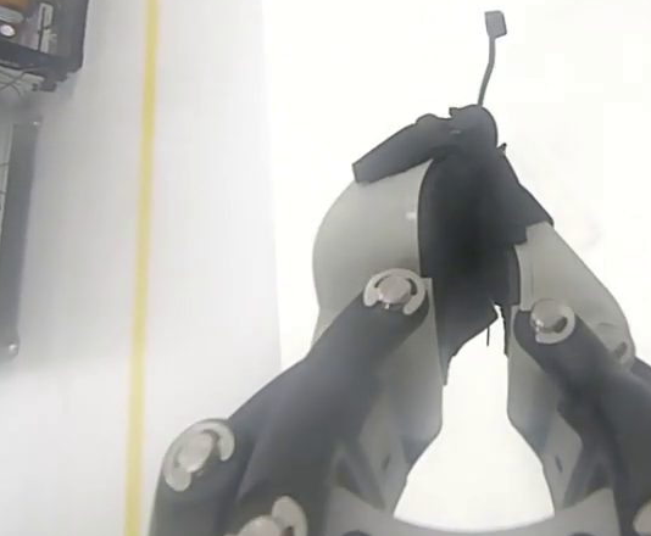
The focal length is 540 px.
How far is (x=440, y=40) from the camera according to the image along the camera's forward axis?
399 mm

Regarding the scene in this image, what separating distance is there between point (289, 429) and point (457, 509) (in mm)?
346

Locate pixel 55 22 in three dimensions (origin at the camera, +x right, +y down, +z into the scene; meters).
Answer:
(-1.193, -1.182, 2.824)

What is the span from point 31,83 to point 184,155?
141.8cm

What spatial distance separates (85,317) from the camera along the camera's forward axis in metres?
2.545

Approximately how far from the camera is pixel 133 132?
2.395 m

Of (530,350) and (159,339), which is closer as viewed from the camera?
(530,350)

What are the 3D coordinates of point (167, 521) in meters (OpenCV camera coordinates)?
(-0.016, 0.029, 0.079)

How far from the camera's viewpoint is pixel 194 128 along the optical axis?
2.035 metres

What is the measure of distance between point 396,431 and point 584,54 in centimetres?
30.6

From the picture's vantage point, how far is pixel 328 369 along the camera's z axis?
0.284ft

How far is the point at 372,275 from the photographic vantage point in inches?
4.32

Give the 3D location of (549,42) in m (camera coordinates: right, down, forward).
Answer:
(0.150, -0.153, 0.323)

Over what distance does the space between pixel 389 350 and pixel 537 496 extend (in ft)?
0.990

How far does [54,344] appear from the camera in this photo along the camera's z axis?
274.8 cm

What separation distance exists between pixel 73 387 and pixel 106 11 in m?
1.638

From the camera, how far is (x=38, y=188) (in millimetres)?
3114

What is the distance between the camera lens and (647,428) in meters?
0.070

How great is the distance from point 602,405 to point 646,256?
249mm
